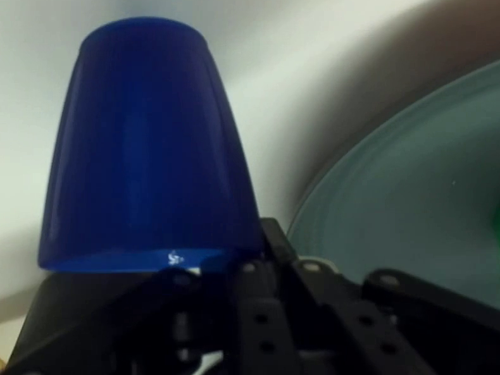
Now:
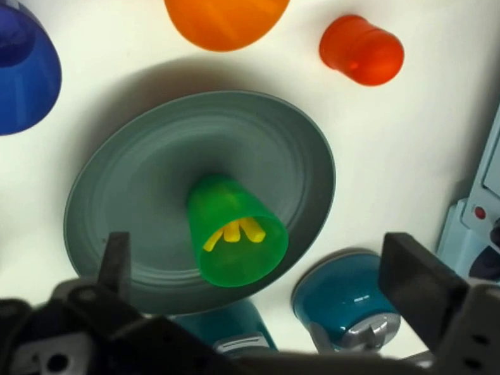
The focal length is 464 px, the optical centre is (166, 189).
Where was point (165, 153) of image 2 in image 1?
[453, 149]
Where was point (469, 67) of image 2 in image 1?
out of view
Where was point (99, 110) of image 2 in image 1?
[334, 89]
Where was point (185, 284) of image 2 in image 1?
hidden
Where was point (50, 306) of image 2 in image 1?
on the gripper
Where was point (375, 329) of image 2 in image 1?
out of view
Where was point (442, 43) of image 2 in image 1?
out of view
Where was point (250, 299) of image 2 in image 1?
out of view
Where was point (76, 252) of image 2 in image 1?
hidden
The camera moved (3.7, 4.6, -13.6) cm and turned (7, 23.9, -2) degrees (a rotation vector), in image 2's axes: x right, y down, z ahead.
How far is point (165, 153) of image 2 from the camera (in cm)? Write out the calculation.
Same point in image 1: (453, 149)
Lens distortion: small
With the camera's turn undone = (453, 149) rotated by (-7, -23.9, 2) degrees = (230, 214)
Disparity in x = 230 − 165 = 65 px
Pixels from centre = 230 − 166 = 64 px
Depth = (focal length × move right − pixels from centre × move ahead) / disparity = (464 × 3.7 − 64 × (-13.6)) / 65 = (1716.8 − (-870.4)) / 65 = 2587.2 / 65 = 39.8 cm
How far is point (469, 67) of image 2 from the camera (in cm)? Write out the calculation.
Same point in image 1: out of view, so can't triangulate
Depth ≈ 43.1 cm
